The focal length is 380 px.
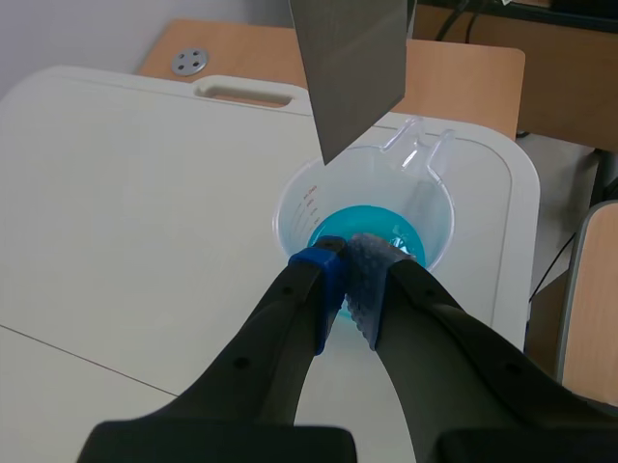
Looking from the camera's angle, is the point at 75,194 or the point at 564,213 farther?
the point at 564,213

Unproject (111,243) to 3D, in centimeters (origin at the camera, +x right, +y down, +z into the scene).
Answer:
(-17.0, 0.3, 31.9)

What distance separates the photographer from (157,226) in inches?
12.61

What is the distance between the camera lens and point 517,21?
0.73m

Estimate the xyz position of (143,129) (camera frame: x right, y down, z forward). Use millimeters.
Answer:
(-167, -109, 373)

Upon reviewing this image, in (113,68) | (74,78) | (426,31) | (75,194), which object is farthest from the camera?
(426,31)

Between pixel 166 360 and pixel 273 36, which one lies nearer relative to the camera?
pixel 166 360

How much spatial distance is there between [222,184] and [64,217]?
0.15m

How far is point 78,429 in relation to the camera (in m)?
0.26

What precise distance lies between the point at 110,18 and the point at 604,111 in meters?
1.02

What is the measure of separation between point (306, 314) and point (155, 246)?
25.4 cm

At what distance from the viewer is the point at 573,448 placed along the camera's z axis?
0.04 meters

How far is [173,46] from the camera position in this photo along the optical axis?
2.552 feet

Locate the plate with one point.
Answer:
(348, 68)

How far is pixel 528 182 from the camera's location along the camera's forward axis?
286 mm

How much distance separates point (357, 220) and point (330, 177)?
1.84 inches

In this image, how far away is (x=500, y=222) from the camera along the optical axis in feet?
0.90

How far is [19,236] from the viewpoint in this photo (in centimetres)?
33.7
